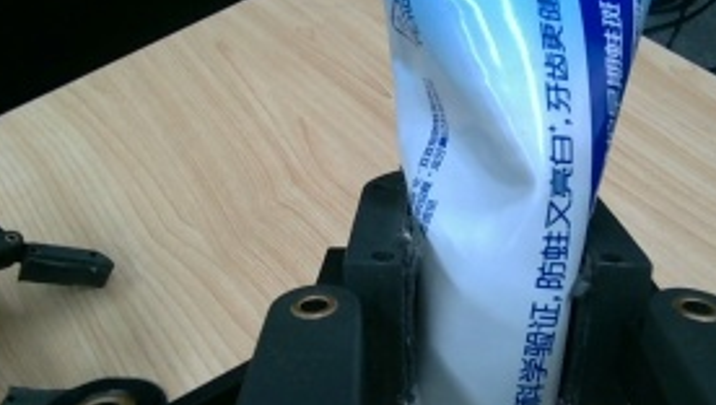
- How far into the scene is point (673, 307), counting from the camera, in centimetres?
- 6.9 cm
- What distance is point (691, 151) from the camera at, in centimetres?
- 31.8 cm
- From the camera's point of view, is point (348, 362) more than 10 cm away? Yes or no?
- no
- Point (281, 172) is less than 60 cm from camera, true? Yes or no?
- yes
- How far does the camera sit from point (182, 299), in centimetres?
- 31.3 cm
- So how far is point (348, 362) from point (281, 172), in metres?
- 0.295 m
